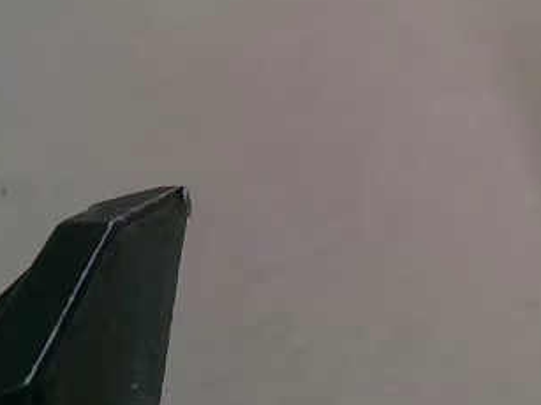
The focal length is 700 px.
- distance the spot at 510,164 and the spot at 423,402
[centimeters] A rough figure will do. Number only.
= 8
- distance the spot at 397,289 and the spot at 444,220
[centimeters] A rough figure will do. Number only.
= 3
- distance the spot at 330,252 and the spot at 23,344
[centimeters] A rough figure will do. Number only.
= 13
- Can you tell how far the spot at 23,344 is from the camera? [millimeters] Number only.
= 66
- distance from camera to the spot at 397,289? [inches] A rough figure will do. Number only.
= 8
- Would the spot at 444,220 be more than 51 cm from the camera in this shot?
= no
